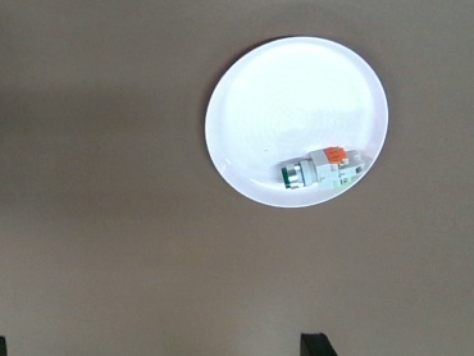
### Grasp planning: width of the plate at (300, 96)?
Best guess: 18.7cm.

